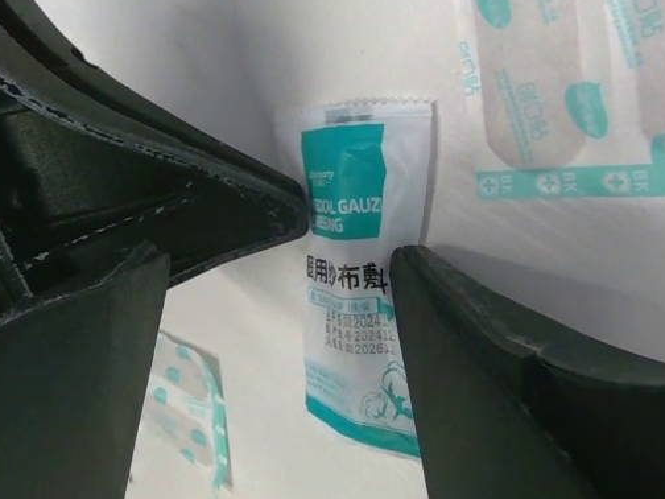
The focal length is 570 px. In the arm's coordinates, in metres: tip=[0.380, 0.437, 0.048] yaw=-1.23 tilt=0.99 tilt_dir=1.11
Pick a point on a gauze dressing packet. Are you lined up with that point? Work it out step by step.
Gauze dressing packet: at (363, 152)
Where the gripper would land, going straight down: (338, 233)
Gap right in the image: about 0.006 m
Gap up in the image: about 0.024 m
Image right, in the arm's axes = (cos(yaw), sin(yaw)) = (cos(-1.23), sin(-1.23)) = (0.334, -0.942)
Image up, in the arm's axes = (-sin(yaw), cos(yaw)) = (0.942, 0.334)
Move = gap right * image right + gap up * image up = 0.006 * (0.334, -0.942) + 0.024 * (0.942, 0.334) = (0.025, 0.002) m
Target = tip + move = (0.380, 0.437) + (0.025, 0.002) = (0.405, 0.439) m
Distance to move = sqrt(0.025^2 + 0.002^2) = 0.025 m
Lined up (within 0.02 m)? 0.025 >= 0.02, so no
